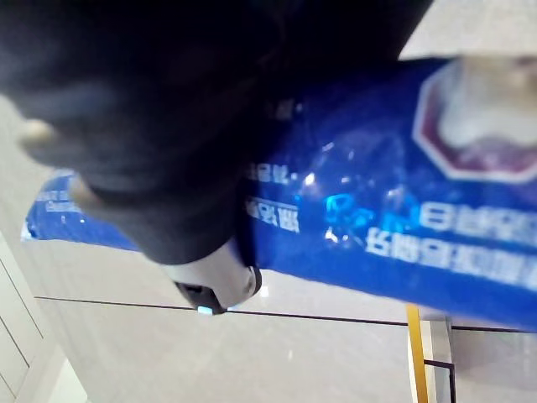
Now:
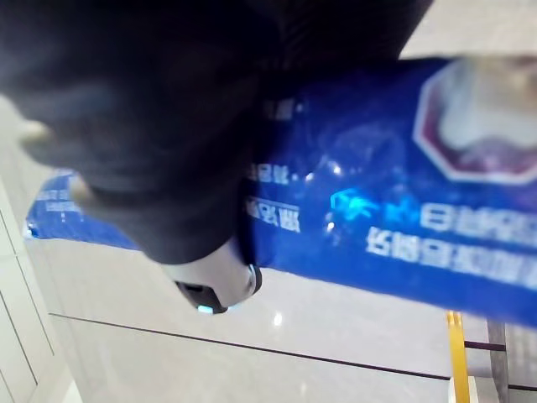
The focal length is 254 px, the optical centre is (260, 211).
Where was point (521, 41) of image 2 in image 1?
[475, 21]
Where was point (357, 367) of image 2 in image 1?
[333, 320]
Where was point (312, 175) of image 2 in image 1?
moved
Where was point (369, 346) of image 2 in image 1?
[342, 302]
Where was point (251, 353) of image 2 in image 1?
[239, 317]
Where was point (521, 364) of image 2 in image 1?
hidden
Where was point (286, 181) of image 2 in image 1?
moved
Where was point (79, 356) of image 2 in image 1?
[71, 335]
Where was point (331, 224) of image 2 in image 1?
moved
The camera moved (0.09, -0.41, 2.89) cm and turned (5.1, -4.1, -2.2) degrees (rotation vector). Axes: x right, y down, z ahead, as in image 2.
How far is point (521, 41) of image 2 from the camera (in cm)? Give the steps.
Match in image 1: (475, 21)
Lens distortion: too large to triangulate
Estimated depth: about 27.5 cm
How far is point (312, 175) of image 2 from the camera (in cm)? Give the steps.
Match in image 1: it moved, so can't triangulate
Estimated depth: about 6.6 cm
